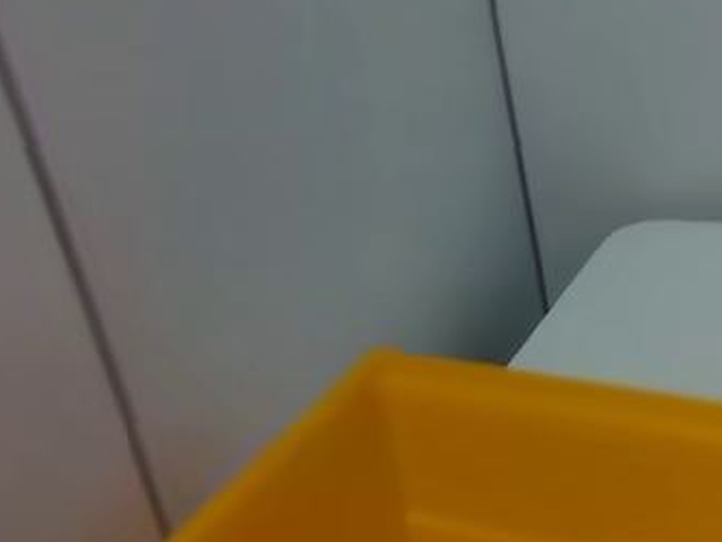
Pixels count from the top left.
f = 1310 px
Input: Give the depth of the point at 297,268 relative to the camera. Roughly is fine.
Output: Maybe 532 mm.
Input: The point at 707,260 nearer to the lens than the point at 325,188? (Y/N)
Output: N
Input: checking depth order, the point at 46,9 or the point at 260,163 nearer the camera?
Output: The point at 46,9, I think.
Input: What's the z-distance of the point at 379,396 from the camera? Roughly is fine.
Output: I'd estimate 426 mm.
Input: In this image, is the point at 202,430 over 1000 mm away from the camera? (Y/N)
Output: N
